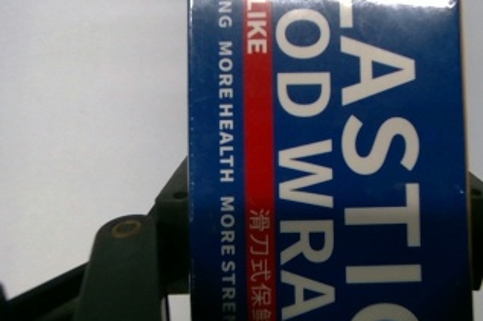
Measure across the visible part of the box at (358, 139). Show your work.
True span ~ 5.3 cm
Edge pixels: (189, 139), (465, 139)
Apparent span = 465 - 189 = 276 px
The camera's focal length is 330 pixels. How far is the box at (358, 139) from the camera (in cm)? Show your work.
Distance = focal length * true span / apparent span = 330 * 5.3 / 276 = 6.3 cm
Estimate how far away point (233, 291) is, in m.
0.06
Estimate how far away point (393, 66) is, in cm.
6.5
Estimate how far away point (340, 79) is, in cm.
6.4
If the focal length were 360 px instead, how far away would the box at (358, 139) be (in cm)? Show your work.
Distance = focal length * true span / apparent span = 360 * 5.3 / 276 = 6.9 cm
